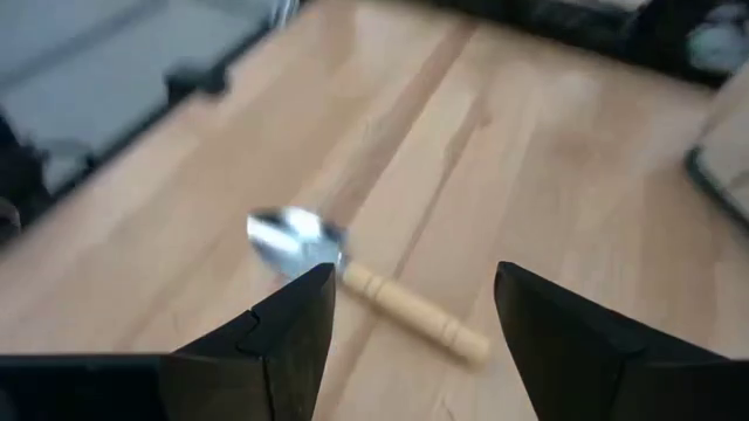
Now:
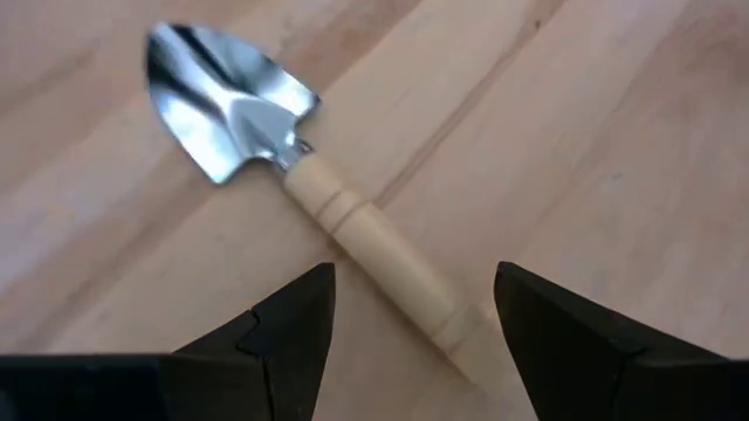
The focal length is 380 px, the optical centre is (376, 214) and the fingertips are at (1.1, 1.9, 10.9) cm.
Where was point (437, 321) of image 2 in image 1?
[440, 327]
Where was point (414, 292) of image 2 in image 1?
[424, 317]
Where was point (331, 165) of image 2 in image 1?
[364, 264]
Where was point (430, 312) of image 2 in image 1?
[435, 325]
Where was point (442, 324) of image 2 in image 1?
[443, 328]
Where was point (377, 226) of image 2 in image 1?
[396, 289]
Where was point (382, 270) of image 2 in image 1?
[405, 312]
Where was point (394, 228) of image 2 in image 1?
[406, 288]
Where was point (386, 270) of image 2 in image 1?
[407, 312]
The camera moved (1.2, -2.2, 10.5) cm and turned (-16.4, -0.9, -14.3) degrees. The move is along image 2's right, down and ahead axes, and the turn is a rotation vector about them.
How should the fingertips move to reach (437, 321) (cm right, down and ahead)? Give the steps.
In image 1: (440, 327)
Lens distortion: small
Corrected for the turn = (440, 327) rotated by (16.4, 0.9, 14.3) degrees = (428, 229)
Parallax in y = 229 - 321 = -92 px
Pixels from centre = 229 - 214 = 15 px
Depth = (focal length * move down - pixels from centre * move ahead) / parallax = (380 * (-2.2) - 15 * 10.5) / (-92) = (-836 - 157.5) / (-92) = -993.5 / (-92) = 10.8 cm
Right of the camera = (x - centre x) * depth / focal length = (437 - 376) * 10.8 / 380 = 1.7 cm
Down from the camera = (y - centre y) * depth / focal length = (321 - 214) * 10.8 / 380 = 3.0 cm
From the fingertips = (right, down, depth) - fingertips = (1.7, 3.0, 10.8) - (1.1, 1.9, 10.9) = (0.6, 1.1, -0.1) cm
Would the fingertips close on that exact spot? maybe
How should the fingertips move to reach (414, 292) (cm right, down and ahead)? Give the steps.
In image 1: (424, 317)
Lens distortion: small
Corrected for the turn = (424, 317) rotated by (16.4, 0.9, 14.3) degrees = (415, 216)
Parallax in y = 216 - 292 = -76 px
Pixels from centre = 216 - 214 = 2 px
Depth = (focal length * move down - pixels from centre * move ahead) / parallax = (380 * (-2.2) - 2 * 10.5) / (-76) = (-836 - 21) / (-76) = -857 / (-76) = 11.3 cm
Right of the camera = (x - centre x) * depth / focal length = (414 - 376) * 11.3 / 380 = 1.1 cm
Down from the camera = (y - centre y) * depth / focal length = (292 - 214) * 11.3 / 380 = 2.3 cm
From the fingertips = (right, down, depth) - fingertips = (1.1, 2.3, 11.3) - (1.1, 1.9, 10.9) = (0.0, 0.4, 0.4) cm
Would the fingertips close on that exact spot? yes
